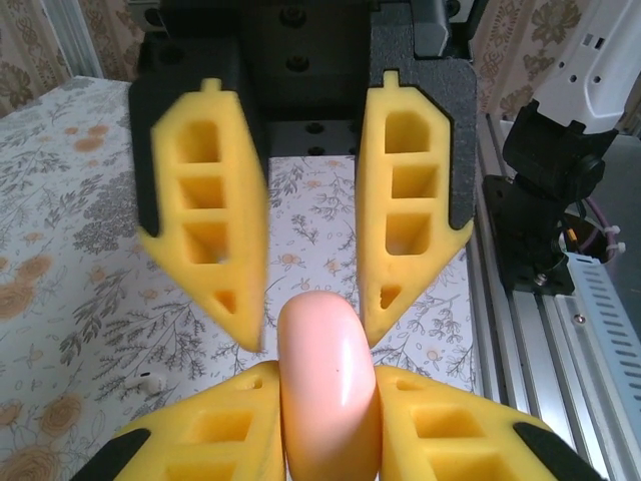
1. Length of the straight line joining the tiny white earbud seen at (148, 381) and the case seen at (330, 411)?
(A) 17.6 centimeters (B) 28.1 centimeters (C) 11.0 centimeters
B
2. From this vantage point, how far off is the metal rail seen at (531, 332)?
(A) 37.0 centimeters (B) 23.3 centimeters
A
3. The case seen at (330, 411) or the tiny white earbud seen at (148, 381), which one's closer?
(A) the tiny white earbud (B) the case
B
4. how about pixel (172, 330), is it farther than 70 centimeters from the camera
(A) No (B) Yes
A
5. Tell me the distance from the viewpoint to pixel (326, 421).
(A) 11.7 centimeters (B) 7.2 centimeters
B
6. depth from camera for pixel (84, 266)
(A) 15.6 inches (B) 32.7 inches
A
